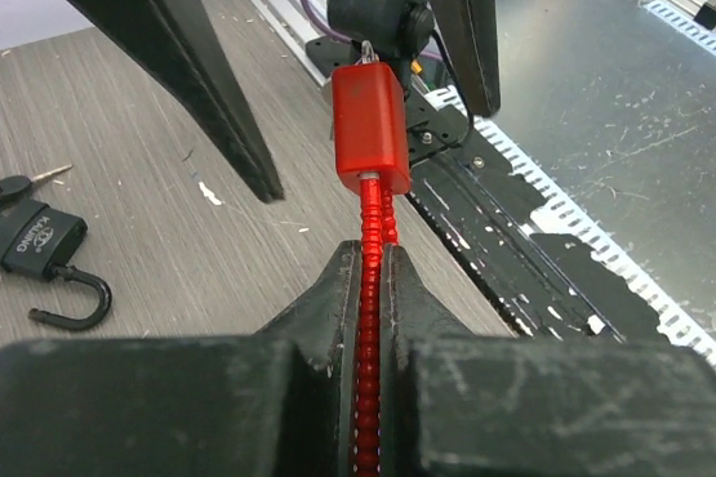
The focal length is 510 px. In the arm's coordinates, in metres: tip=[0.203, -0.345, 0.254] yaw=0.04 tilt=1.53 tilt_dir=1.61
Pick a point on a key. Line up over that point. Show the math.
Key: at (5, 191)
Going straight down, the gripper lands at: (366, 254)
Offset right in the image ~ -0.286 m
Offset up in the image ~ 0.174 m
Image right, in the arm's axes = (cos(yaw), sin(yaw)) = (cos(0.04), sin(0.04)) = (0.999, 0.040)
Image up, in the arm's axes = (-sin(yaw), cos(yaw)) = (-0.040, 0.999)
Move = offset right * image right + offset up * image up = -0.286 * (0.999, 0.040) + 0.174 * (-0.040, 0.999) = (-0.293, 0.162) m
New position = tip + move = (0.203, -0.345) + (-0.293, 0.162) = (-0.090, -0.183) m
Distance to move = sqrt((-0.293)**2 + 0.162**2) = 0.335 m
Lined up to begin with (within 0.02 m)? 0.335 >= 0.02, so no
